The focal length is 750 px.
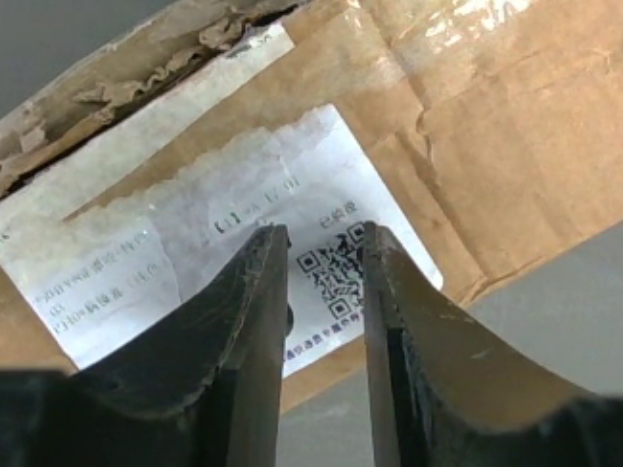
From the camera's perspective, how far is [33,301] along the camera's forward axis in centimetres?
15.5

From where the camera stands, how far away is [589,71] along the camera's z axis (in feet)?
0.44

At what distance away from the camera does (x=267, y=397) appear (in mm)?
106

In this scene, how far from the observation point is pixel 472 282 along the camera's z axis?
0.15 metres

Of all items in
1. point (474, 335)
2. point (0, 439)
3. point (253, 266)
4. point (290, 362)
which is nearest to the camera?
point (0, 439)

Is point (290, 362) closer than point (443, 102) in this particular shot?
No

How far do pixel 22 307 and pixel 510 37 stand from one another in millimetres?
110

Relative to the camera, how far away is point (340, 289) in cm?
15.4

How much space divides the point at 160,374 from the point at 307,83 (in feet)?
0.24

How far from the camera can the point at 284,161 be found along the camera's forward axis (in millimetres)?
143

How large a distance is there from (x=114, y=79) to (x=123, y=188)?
21 mm

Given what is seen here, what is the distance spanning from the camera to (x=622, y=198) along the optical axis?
14.6 centimetres

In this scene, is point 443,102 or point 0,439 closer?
point 0,439

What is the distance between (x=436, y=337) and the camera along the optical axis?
0.09 m

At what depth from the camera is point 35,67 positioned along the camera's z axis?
21.2cm

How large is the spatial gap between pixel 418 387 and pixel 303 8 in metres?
0.08

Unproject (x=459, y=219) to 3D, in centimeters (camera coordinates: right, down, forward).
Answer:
(2.9, -0.3, 14.7)

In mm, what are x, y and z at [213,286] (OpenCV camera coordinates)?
(-14, 7, 111)

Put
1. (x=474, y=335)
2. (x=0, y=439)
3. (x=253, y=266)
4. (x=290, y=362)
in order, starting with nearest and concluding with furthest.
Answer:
1. (x=0, y=439)
2. (x=474, y=335)
3. (x=253, y=266)
4. (x=290, y=362)

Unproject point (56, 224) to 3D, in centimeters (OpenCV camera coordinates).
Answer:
(-5.0, -0.2, 14.8)
